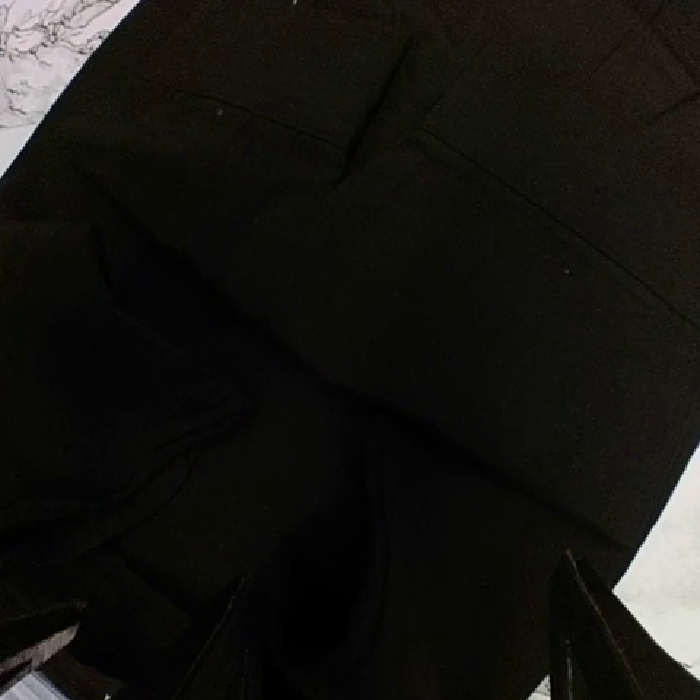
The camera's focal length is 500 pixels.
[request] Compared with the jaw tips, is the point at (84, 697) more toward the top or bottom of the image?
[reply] bottom
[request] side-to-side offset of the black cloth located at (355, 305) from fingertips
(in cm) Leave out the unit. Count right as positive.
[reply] -0.9
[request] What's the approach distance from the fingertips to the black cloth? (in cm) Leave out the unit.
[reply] 6.9
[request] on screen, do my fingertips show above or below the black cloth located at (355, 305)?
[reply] below
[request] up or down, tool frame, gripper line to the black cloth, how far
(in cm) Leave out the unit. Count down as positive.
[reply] -3.7
